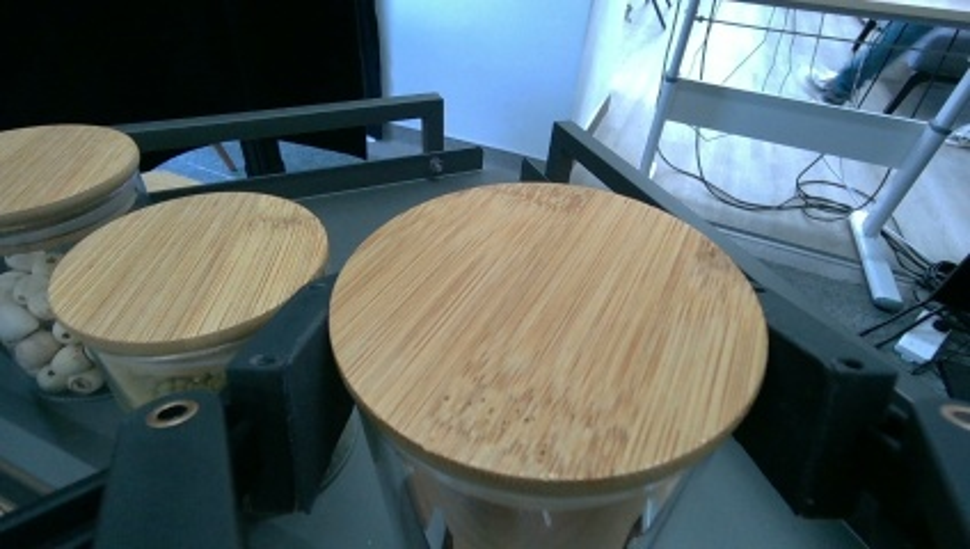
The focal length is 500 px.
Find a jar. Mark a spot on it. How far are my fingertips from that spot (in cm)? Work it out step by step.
Where the fingertips would meet: pixel (523, 302), depth ~ 11.2 cm
Jar: pixel (550, 344), depth ~ 6.0 cm
Ahead = object depth - fingertip depth = 6.0 - 11.2 = -5.2 cm
Right of the fingertips ~ -0.1 cm
Down from the fingertips ~ 0.2 cm
Distance = sqrt(ahead**2 + right**2 + down**2) = sqrt((-5.2)**2 + (-0.1)**2 + 0.2**2) = 5.2 cm
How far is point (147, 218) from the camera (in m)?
0.145
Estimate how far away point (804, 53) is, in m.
2.237
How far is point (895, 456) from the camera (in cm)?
6.2
